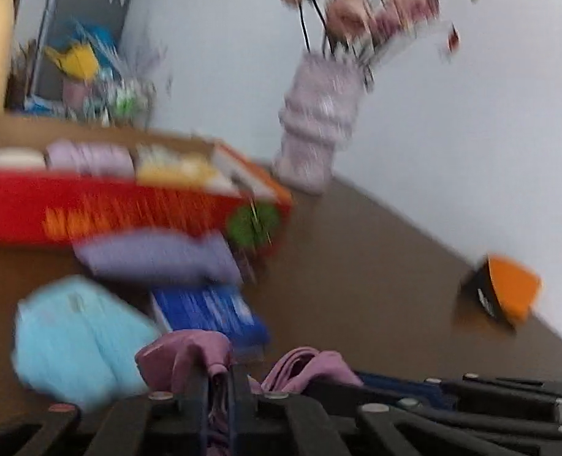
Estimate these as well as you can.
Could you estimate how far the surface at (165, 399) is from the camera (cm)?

9.5 cm.

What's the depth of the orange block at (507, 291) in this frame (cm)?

The depth is 59.3 cm.

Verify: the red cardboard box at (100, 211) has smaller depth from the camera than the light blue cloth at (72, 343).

No.

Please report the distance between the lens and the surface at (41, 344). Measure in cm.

I'd say 21.8 cm.

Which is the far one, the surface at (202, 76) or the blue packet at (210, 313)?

The surface at (202, 76), by depth.

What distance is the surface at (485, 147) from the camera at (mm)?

739 mm from the camera.

